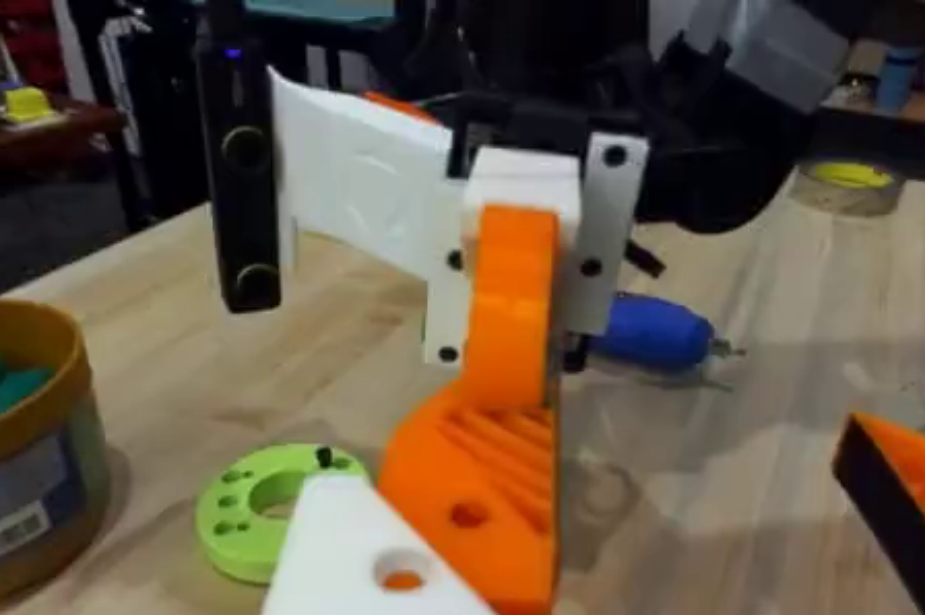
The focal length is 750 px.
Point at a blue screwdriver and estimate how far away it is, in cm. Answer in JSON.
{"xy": [657, 331], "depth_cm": 50.0}
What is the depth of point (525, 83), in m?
0.345
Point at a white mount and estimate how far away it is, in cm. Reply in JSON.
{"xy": [368, 589], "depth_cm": 12.7}
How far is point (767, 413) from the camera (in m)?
0.484
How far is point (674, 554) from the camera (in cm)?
38.3
